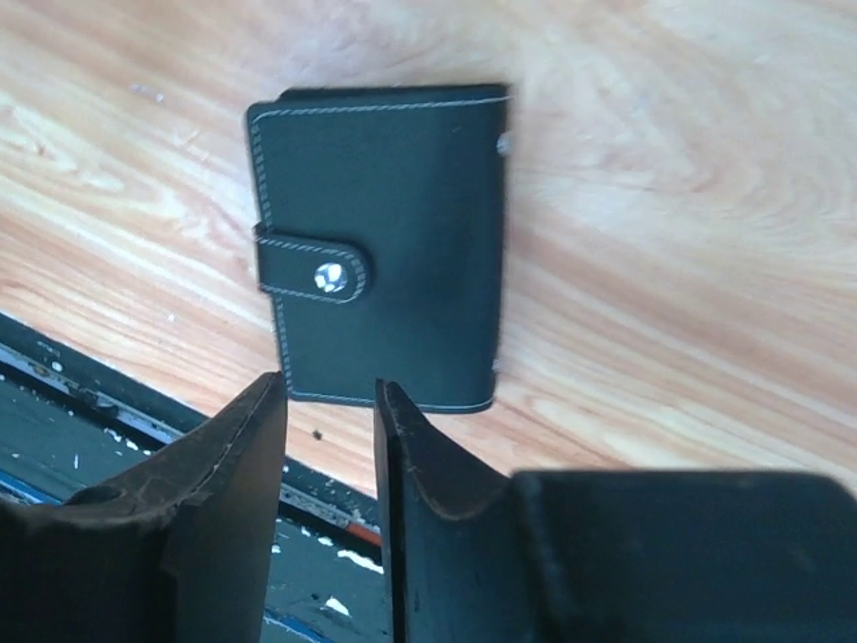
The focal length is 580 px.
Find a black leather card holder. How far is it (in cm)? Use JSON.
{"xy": [378, 160], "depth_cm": 16.9}
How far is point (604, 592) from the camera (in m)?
0.030
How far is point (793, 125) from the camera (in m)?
0.157
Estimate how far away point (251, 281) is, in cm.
21.6
